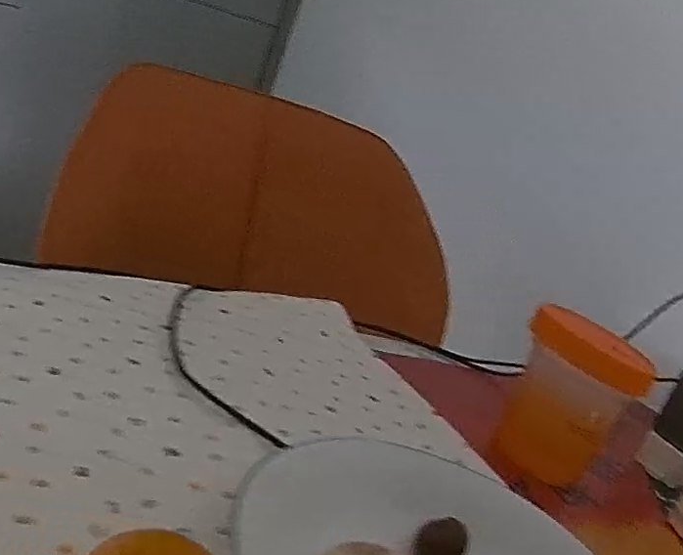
how far away is pixel <297, 270> from the camera in this shot
(in centimetres) Just the number.
Answer: 81.5
Quick one: depth of pixel <300, 239> in centimetres? Just the number.
Answer: 81.9
Let me know the depth of pixel <320, 122>. (in centimetres) Just the number.
Answer: 84.7
From the camera's point of view, which is nearer: pixel <472, 36> or pixel <661, 167>?
Answer: pixel <661, 167>
Does pixel <263, 21> or pixel <520, 416> sit farther from the camera?
Answer: pixel <263, 21>
How far is pixel <472, 36> located from pixel <263, 21> in centimetres? Just the number.
Answer: 65.7
